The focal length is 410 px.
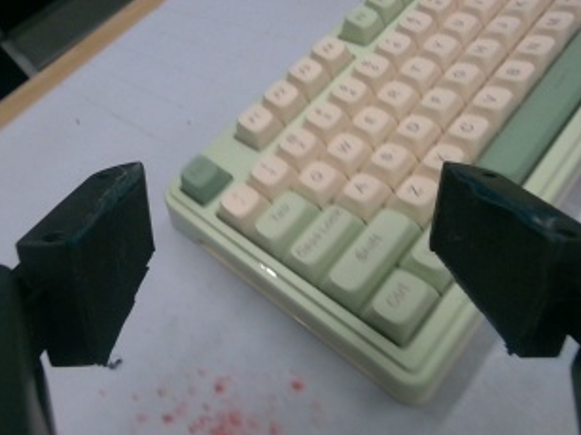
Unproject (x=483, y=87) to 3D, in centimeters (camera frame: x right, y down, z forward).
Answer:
(8.4, -5.7, 18.3)

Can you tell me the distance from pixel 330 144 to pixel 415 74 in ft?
0.180

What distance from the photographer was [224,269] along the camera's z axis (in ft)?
0.649

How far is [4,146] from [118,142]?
116mm

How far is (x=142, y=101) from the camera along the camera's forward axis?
30.3 centimetres

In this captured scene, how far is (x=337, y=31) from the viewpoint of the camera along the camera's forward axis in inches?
9.07

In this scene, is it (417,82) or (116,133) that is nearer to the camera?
(417,82)

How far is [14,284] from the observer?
6.9cm

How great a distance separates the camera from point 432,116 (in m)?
0.181

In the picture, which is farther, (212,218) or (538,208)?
(212,218)

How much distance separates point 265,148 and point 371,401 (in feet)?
0.385

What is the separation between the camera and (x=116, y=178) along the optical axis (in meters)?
0.096

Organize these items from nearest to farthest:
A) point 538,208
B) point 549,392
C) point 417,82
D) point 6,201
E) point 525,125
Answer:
point 538,208, point 549,392, point 525,125, point 417,82, point 6,201

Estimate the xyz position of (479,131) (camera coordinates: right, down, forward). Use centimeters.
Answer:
(7.5, -3.4, 16.7)

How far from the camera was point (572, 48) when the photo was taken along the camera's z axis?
18.2 cm

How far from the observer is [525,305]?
81 mm

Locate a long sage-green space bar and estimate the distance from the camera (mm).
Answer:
(564,89), 170 mm
